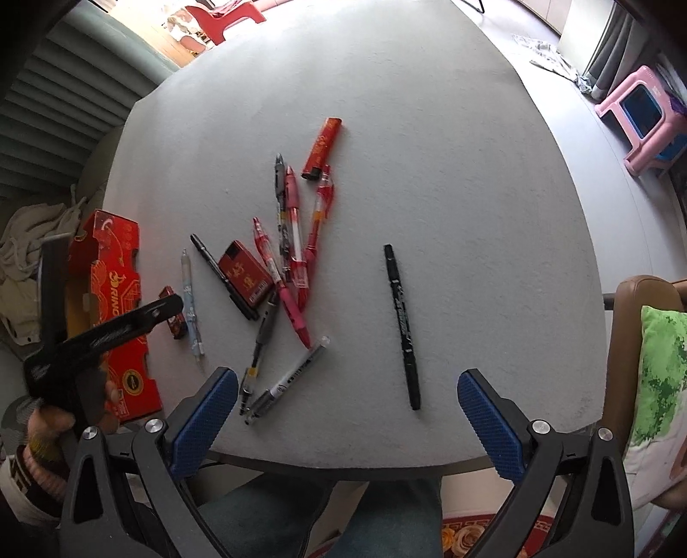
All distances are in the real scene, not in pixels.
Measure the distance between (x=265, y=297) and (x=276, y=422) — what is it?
12.7 cm

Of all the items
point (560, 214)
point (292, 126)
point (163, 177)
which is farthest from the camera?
point (163, 177)

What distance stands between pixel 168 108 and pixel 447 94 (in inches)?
19.17

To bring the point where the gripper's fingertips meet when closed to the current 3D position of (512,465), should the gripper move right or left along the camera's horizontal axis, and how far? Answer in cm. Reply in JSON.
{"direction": "right", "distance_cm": 5.3}

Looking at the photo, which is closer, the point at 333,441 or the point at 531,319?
the point at 531,319

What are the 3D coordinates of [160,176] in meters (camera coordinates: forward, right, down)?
(0.309, -0.287, -0.181)

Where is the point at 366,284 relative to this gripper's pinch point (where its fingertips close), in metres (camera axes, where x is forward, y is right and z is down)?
(0.098, 0.017, -0.044)

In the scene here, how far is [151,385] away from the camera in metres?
0.28

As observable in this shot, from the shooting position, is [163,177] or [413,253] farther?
[163,177]

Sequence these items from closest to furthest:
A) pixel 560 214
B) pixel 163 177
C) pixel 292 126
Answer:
pixel 560 214, pixel 292 126, pixel 163 177

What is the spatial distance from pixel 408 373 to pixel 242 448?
0.692 feet

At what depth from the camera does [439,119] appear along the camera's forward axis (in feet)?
0.71

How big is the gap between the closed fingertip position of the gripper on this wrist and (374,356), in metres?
0.10

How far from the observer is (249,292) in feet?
0.79

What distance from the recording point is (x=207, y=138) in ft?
0.94

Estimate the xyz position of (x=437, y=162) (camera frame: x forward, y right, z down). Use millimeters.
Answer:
(215, 85, -121)

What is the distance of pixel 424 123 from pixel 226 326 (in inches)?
11.51

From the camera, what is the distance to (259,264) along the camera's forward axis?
0.804 ft

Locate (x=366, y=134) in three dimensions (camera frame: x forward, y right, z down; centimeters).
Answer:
(23.3, 2.2, -15.9)

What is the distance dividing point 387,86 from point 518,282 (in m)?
0.25

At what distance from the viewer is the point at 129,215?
1.069 feet

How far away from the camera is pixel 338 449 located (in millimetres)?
226

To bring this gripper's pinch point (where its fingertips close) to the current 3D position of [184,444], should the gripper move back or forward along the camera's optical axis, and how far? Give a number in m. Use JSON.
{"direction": "back", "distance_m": 0.065}

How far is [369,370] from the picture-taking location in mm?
223

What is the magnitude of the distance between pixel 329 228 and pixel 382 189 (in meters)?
0.06

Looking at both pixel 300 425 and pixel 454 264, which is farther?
pixel 300 425

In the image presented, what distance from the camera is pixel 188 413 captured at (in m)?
0.07
